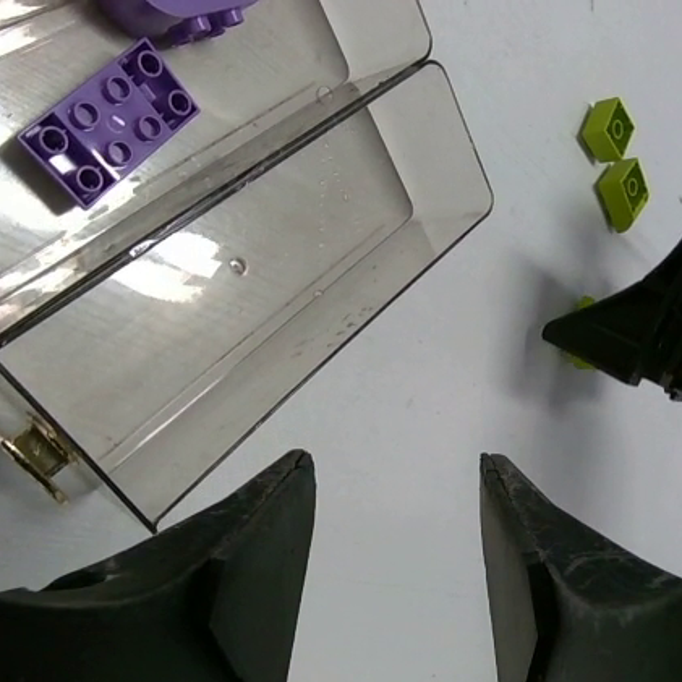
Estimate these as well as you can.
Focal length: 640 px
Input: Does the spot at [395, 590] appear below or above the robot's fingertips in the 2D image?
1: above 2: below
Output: 2
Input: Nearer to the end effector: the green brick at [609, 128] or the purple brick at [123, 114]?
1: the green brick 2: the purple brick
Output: 2
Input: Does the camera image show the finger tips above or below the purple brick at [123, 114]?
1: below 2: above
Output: 1
